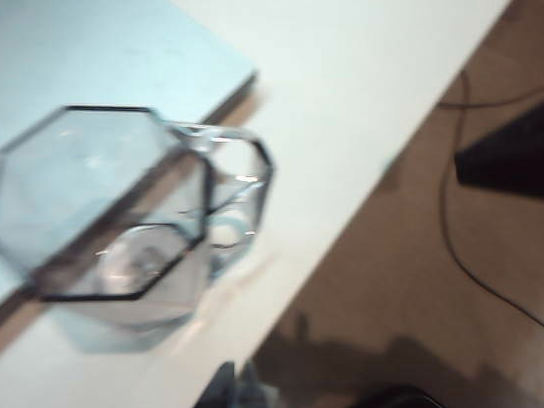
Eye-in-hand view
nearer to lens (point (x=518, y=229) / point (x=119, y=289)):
point (x=119, y=289)
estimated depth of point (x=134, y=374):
0.23 metres
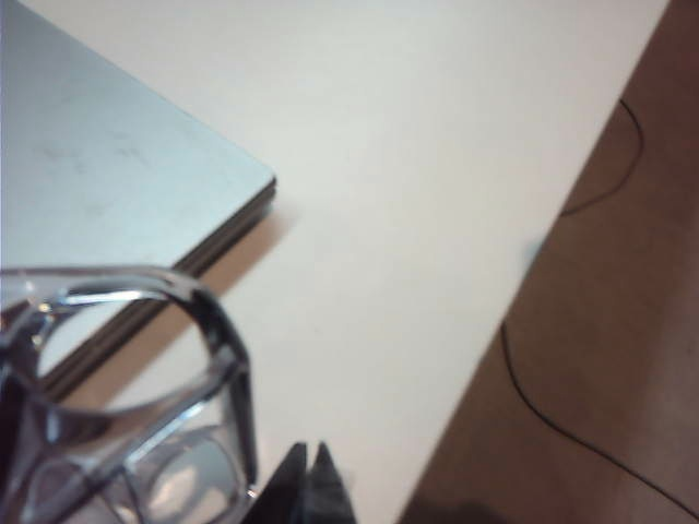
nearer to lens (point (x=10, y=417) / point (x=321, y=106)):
point (x=10, y=417)
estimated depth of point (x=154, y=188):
0.18 metres
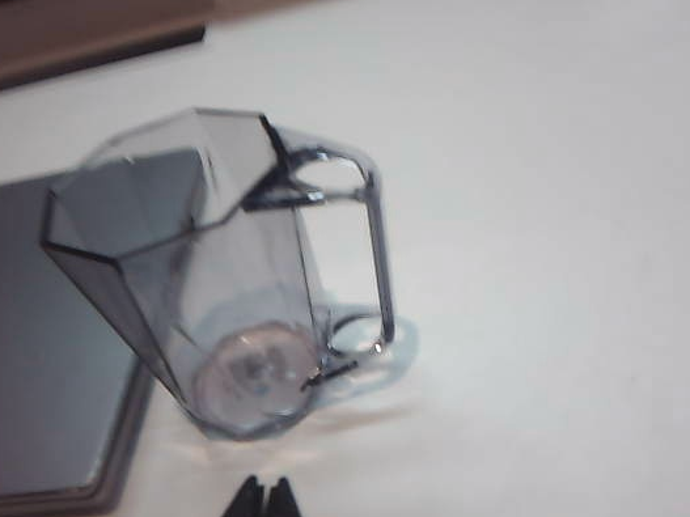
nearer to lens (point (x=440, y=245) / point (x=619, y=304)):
point (x=619, y=304)
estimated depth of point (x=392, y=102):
0.40 metres
